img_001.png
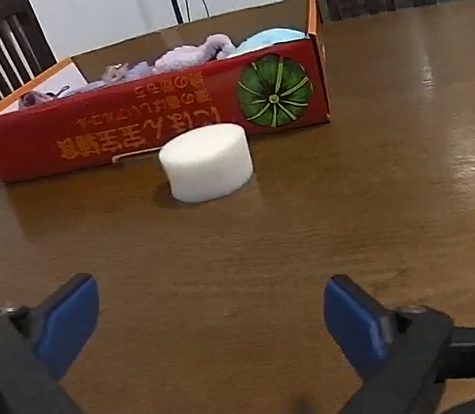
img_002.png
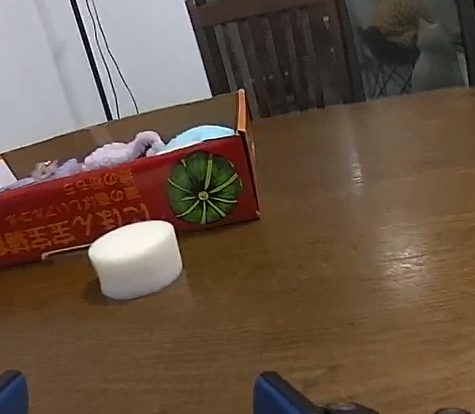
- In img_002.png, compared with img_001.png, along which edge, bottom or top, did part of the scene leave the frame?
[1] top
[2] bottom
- [2]
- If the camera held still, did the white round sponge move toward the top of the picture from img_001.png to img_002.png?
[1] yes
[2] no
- [2]
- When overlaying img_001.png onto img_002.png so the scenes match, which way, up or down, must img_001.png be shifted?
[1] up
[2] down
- [2]
